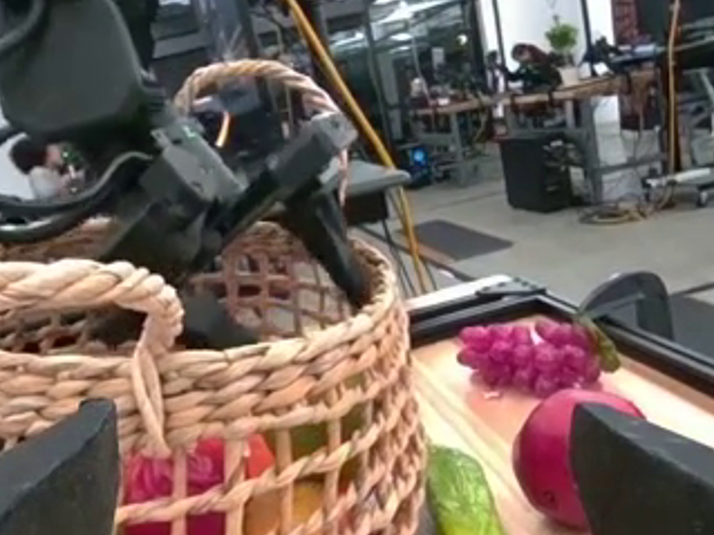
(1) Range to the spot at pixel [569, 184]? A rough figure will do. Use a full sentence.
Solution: The distance between the camera and the spot at pixel [569, 184] comes out to 17 feet.
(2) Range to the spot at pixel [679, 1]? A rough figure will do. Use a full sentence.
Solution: The distance between the camera and the spot at pixel [679, 1] comes out to 14 feet.
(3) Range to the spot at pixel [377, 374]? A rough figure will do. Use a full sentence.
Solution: The distance between the camera and the spot at pixel [377, 374] comes out to 1 foot.
